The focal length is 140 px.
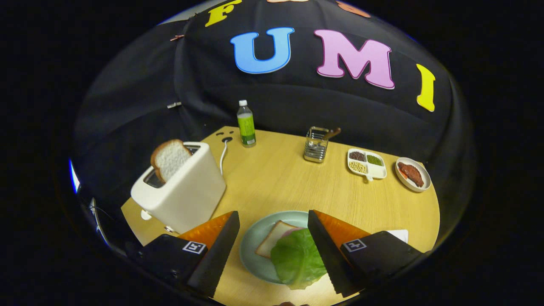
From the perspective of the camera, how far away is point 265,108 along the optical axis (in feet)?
2.22

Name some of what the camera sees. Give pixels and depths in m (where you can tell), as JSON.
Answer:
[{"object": "wooden table", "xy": [276, 178], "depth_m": 0.430}, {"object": "white toaster", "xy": [183, 191], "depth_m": 0.210}, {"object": "pale green plate", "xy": [255, 246], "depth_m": 0.228}, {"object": "metal rack", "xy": [317, 145], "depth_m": 0.457}, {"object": "green leaf", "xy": [298, 259]}, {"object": "green bottle", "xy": [245, 124], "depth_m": 0.524}]

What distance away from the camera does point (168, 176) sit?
0.723ft

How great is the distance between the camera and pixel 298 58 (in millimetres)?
447

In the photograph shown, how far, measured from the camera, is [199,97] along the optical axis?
0.75 metres

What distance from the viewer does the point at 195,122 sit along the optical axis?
86.7cm

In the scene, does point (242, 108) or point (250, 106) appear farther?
point (250, 106)

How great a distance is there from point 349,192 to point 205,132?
994mm

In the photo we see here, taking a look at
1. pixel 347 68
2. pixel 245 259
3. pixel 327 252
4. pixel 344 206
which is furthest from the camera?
pixel 347 68

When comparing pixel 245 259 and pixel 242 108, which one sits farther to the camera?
pixel 242 108

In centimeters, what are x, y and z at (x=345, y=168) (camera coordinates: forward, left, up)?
(45.8, -25.0, -4.0)

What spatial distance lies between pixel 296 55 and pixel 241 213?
2.330 ft

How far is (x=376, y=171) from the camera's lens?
406mm

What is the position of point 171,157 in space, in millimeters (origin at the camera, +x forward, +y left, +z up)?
(243, 230, 4)

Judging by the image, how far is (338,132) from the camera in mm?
364

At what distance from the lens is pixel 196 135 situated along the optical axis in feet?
3.00

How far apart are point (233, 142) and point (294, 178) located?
38.6 cm

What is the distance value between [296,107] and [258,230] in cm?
59.6
